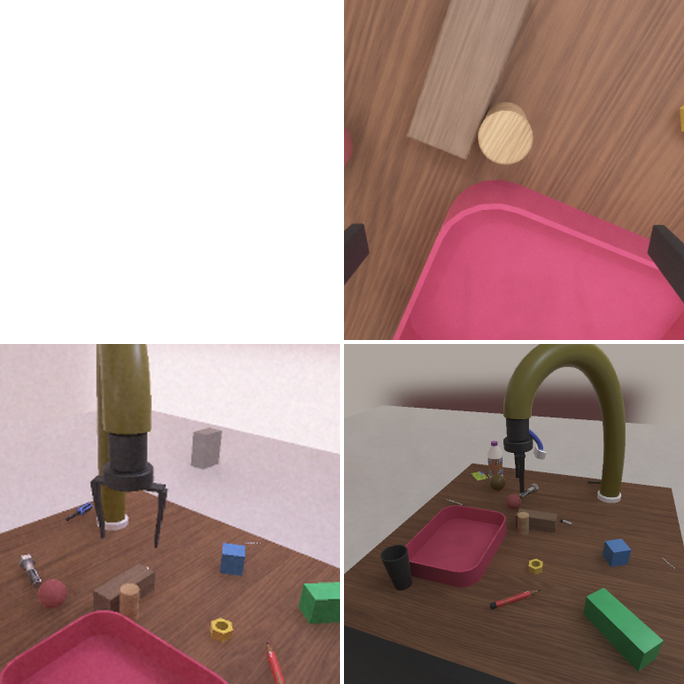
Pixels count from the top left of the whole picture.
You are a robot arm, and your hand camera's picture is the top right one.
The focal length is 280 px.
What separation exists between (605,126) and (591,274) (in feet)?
0.543

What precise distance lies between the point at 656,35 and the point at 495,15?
0.144 m

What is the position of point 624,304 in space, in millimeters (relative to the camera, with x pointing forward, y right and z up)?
(330, 130, -159)

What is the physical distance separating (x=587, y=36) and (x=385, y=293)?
1.101 feet

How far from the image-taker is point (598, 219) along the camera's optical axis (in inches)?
11.51

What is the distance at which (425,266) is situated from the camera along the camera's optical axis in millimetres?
247

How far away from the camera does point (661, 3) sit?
23.3 centimetres

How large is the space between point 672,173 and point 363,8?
31.5 cm

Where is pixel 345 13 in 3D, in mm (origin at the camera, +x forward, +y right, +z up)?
(232, -136, 126)

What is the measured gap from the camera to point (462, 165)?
27.5cm

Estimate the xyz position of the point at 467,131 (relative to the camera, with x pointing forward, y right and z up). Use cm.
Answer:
(21.5, -3.5, 2.9)

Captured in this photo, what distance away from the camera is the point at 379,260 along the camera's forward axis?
307 mm

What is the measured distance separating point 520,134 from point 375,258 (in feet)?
0.729

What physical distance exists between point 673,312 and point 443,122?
0.342 m

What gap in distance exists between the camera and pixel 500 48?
197mm

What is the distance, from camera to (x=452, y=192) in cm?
28.4

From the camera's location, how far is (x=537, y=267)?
311mm

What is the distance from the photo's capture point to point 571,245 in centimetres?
30.3
